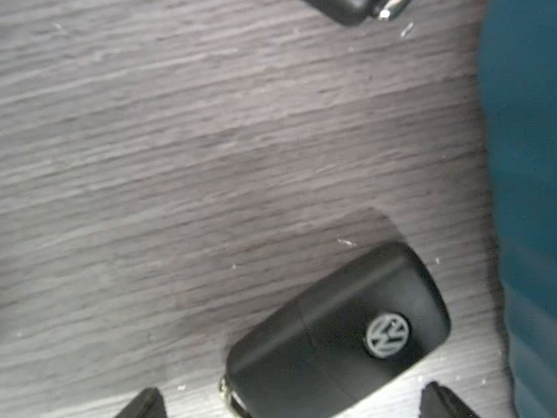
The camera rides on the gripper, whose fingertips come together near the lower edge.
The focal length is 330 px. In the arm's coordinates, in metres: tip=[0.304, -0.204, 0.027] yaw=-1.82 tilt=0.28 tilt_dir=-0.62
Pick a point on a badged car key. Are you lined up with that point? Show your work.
Badged car key: at (337, 341)
Going straight down, the gripper lands at: (287, 405)
Offset right in the picture ~ 0.013 m
Offset up in the picture ~ 0.020 m
Picture right, in the arm's axes = (cos(yaw), sin(yaw)) = (cos(-1.82), sin(-1.82)) = (-0.247, -0.969)
Picture up, in the arm's axes = (-sin(yaw), cos(yaw)) = (0.969, -0.247)
Move = offset right * picture right + offset up * picture up = 0.013 * (-0.247, -0.969) + 0.020 * (0.969, -0.247) = (0.016, -0.018) m
New position = tip + move = (0.304, -0.204) + (0.016, -0.018) = (0.320, -0.222) m
Length of the move = sqrt(0.016**2 + (-0.018)**2) = 0.024 m
Lined up (within 0.02 m)? 0.024 >= 0.02, so no
